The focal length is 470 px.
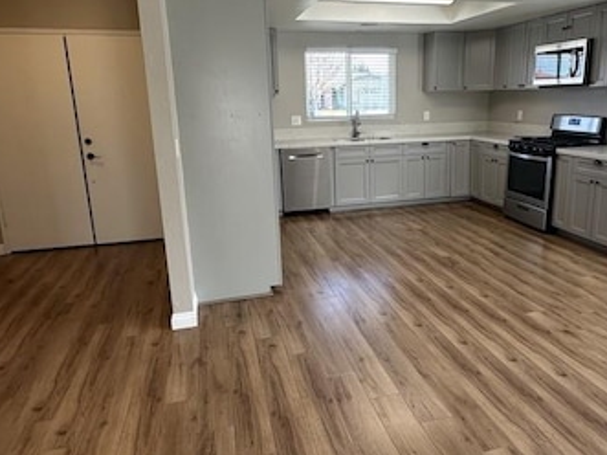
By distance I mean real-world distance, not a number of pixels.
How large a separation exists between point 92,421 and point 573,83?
5041 mm

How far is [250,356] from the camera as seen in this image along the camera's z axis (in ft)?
9.40

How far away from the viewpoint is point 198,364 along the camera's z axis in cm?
282

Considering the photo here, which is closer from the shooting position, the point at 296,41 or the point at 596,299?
the point at 596,299

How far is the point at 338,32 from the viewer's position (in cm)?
615

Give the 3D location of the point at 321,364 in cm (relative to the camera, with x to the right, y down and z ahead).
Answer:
(12, 78, 274)

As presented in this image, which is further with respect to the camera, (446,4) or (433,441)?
(446,4)

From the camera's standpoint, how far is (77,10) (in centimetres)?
465

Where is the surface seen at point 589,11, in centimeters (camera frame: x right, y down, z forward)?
(289, -217, 438)

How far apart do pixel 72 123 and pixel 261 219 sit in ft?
8.39

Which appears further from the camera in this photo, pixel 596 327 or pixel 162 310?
pixel 162 310

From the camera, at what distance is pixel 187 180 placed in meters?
3.32

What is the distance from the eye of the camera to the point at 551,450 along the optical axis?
76.8 inches

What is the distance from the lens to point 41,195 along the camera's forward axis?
16.3 ft

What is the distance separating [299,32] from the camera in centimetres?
609

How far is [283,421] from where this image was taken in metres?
2.28

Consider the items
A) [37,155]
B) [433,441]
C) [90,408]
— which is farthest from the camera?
[37,155]

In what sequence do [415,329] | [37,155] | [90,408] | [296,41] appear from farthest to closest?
[296,41]
[37,155]
[415,329]
[90,408]

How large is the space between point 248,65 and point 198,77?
337 millimetres

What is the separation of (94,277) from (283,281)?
1.69 m

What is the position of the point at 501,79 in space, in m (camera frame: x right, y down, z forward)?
(2.62, -1.95, 5.86)

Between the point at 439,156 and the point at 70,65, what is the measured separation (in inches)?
173

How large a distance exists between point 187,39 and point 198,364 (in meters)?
2.03
